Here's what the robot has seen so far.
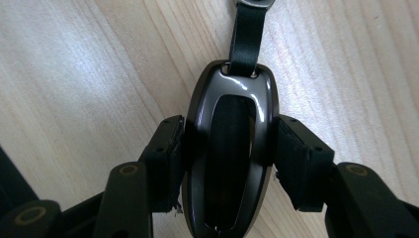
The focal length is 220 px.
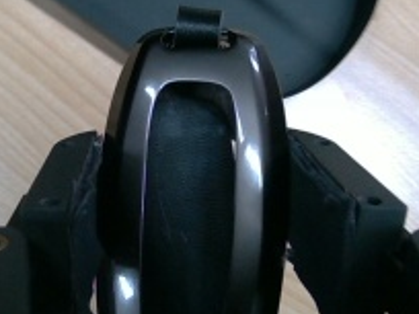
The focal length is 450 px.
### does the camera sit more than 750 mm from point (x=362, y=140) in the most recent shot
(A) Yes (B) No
(B) No

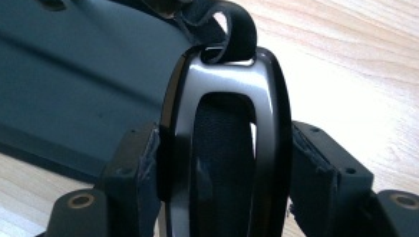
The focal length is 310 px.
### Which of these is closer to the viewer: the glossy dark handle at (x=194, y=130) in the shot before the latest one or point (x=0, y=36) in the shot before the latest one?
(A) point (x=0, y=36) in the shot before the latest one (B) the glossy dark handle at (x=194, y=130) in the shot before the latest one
(B) the glossy dark handle at (x=194, y=130) in the shot before the latest one

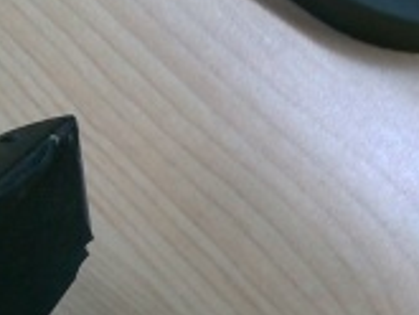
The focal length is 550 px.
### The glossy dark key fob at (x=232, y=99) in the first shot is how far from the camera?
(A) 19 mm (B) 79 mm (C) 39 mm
(B) 79 mm

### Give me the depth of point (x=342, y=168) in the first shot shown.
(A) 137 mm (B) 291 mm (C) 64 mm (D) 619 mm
(C) 64 mm

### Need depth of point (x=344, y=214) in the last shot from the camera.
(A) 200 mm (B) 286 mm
(A) 200 mm

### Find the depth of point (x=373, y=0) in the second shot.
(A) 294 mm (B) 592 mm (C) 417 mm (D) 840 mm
(A) 294 mm

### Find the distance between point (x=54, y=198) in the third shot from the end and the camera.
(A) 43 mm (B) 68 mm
(B) 68 mm

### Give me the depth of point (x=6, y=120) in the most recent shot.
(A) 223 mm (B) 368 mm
(A) 223 mm

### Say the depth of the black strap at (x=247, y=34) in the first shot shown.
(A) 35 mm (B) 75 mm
(B) 75 mm

